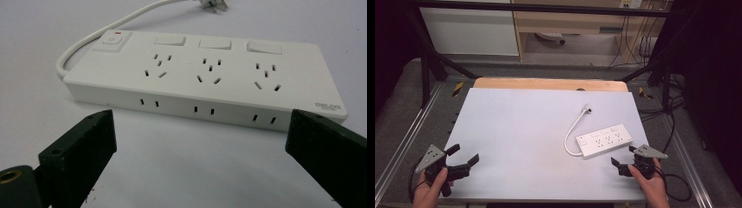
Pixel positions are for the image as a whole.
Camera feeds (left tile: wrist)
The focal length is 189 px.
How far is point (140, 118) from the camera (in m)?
0.156
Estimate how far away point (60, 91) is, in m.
0.181
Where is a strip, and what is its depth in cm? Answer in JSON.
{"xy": [208, 78], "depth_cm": 14.9}
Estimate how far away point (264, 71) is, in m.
0.151
